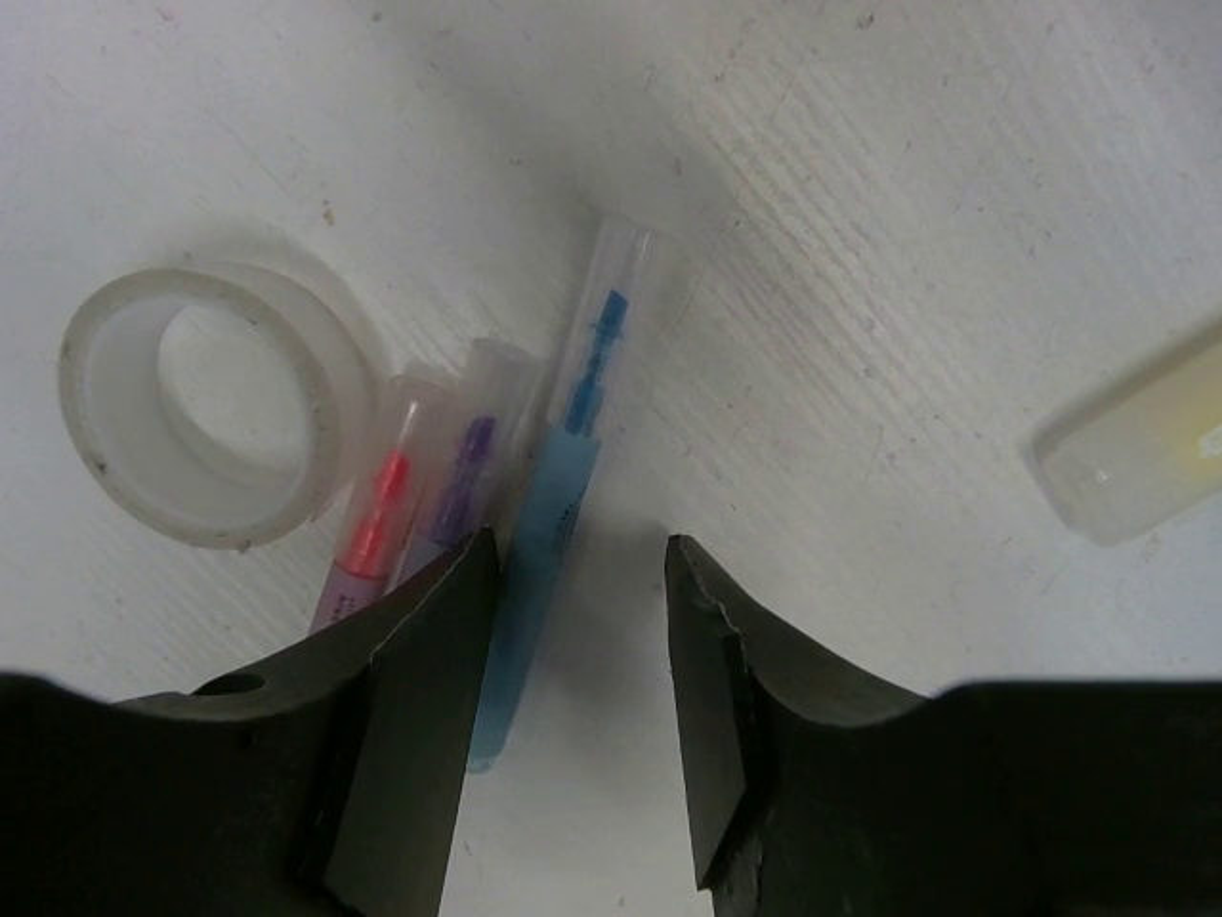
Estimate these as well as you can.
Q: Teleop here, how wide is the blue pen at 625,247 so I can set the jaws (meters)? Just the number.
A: 0.011
